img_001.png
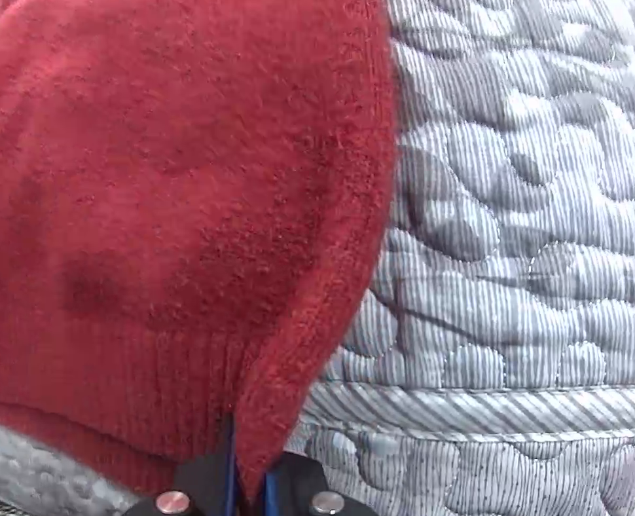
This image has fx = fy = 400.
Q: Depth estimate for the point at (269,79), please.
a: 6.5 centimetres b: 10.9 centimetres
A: b
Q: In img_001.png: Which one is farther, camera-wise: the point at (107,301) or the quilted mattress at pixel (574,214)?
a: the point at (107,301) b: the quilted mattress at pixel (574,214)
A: a
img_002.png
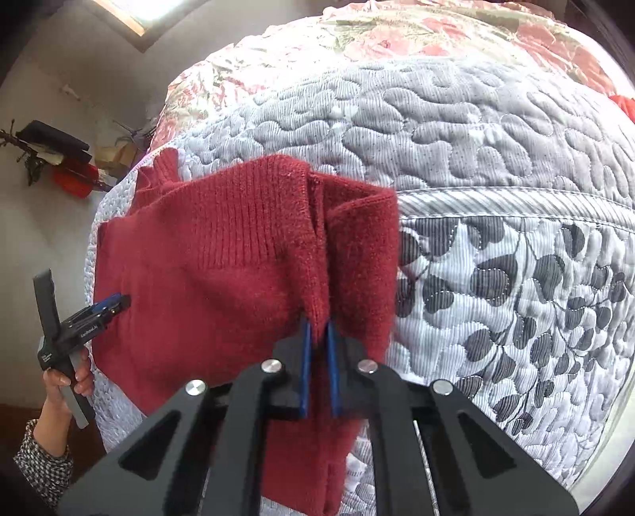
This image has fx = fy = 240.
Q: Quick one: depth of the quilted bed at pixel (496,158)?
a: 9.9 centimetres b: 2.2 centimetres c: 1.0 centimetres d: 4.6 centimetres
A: a
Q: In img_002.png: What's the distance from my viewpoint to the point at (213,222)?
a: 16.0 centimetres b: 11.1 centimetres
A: a
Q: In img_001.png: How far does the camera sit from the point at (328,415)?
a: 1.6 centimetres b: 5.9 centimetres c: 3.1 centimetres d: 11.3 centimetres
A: d
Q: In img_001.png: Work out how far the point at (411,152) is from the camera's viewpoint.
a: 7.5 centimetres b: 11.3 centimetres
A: b
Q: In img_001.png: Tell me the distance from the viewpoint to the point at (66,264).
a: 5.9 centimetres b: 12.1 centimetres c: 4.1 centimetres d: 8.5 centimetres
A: b
